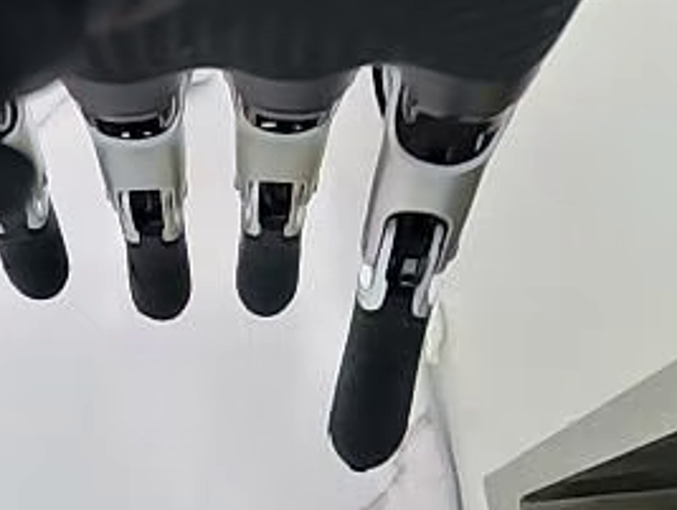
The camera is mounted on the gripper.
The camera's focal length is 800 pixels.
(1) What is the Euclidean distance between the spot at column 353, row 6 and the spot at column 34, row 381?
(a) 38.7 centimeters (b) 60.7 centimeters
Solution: (b) 60.7 centimeters
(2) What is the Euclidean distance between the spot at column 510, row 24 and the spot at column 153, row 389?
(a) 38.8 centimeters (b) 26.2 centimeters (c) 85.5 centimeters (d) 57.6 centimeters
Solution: (d) 57.6 centimeters
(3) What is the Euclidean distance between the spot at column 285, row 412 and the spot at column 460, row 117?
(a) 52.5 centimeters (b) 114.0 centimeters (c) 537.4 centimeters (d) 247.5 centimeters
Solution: (a) 52.5 centimeters
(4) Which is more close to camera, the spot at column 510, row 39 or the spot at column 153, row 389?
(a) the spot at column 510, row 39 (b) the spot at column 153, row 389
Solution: (a) the spot at column 510, row 39
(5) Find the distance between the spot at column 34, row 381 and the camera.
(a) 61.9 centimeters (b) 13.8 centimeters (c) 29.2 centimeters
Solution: (a) 61.9 centimeters
